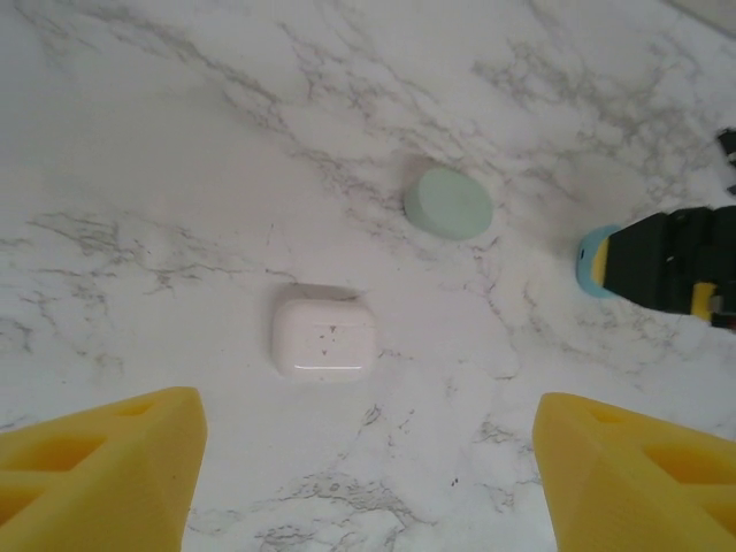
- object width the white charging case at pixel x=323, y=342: 5.8 cm
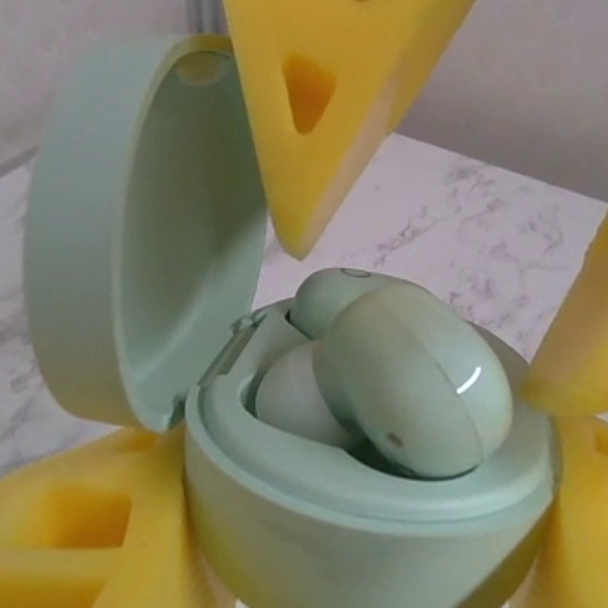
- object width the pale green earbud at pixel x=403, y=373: 1.5 cm
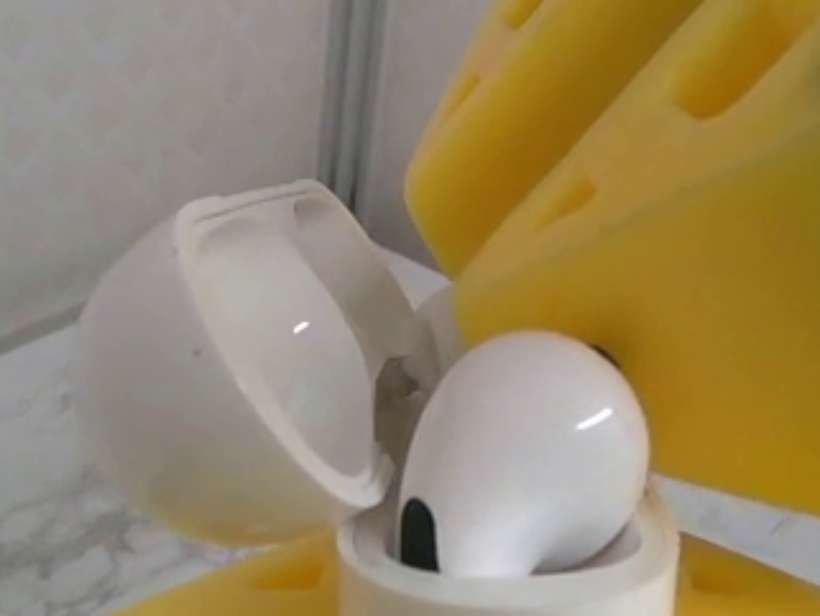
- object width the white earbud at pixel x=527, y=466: 1.6 cm
